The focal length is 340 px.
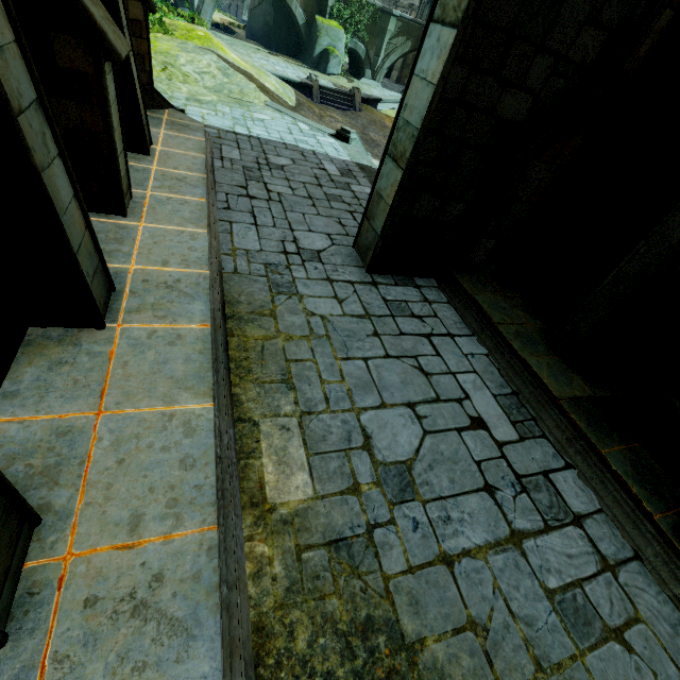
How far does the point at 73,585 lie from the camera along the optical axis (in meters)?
2.17

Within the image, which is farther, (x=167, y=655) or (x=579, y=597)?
(x=579, y=597)

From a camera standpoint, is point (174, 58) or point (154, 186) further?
point (174, 58)

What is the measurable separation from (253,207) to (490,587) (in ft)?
23.8

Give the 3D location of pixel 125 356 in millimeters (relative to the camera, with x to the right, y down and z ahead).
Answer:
(-2176, 167, 3455)

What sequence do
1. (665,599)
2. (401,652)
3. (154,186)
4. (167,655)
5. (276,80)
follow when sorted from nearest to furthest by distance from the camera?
(167,655) → (401,652) → (665,599) → (154,186) → (276,80)

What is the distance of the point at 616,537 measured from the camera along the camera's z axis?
3.87 metres

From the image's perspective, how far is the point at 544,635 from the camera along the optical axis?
296cm

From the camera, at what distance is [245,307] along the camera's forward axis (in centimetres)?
491

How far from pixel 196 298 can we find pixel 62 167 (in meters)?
1.77

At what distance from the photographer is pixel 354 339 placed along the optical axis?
506cm

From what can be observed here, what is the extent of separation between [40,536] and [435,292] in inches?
249

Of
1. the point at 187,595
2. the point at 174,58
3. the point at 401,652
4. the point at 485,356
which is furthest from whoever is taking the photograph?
the point at 174,58

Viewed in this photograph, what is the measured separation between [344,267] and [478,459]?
4001 mm

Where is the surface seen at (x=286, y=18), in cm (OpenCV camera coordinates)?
(-418, -2505, 2650)

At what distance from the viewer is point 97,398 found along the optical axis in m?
3.06

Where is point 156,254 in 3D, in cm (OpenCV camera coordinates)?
(-256, -119, 474)

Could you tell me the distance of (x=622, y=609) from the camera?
130 inches

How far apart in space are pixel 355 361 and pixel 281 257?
102 inches

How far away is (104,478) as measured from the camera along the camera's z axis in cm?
263

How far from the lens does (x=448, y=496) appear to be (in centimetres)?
365

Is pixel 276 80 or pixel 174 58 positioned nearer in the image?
pixel 174 58

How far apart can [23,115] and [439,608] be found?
5.01 metres
